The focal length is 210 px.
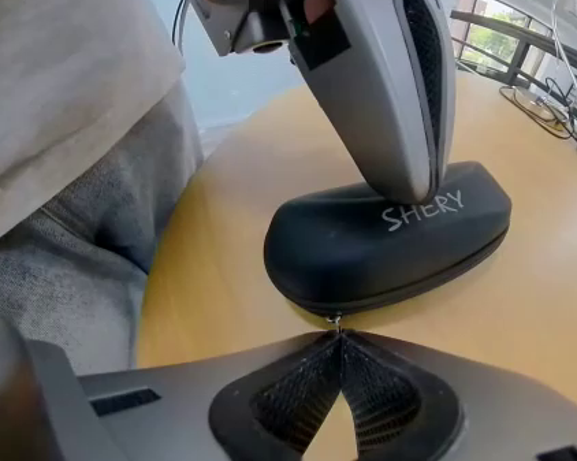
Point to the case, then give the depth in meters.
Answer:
(367, 244), 0.086 meters

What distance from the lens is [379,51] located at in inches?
1.69

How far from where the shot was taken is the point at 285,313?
129mm

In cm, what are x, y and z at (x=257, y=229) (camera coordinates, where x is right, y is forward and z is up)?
(-2.5, 17.2, 0.1)

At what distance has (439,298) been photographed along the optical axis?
0.109 m

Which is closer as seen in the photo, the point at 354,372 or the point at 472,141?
the point at 354,372

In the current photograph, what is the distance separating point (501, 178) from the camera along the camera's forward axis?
14.7 centimetres

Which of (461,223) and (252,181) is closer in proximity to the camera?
(461,223)

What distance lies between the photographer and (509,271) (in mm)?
100

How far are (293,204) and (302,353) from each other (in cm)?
7.3

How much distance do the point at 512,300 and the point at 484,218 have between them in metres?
0.080

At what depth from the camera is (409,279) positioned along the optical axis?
0.086m

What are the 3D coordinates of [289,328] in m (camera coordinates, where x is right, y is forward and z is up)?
(-0.001, 0.123, -0.061)

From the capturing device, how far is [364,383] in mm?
77

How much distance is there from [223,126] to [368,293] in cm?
233.5

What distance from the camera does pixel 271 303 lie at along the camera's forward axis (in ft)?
0.443

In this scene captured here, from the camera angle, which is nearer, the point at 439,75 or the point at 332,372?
the point at 439,75

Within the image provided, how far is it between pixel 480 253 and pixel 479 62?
184.61 inches
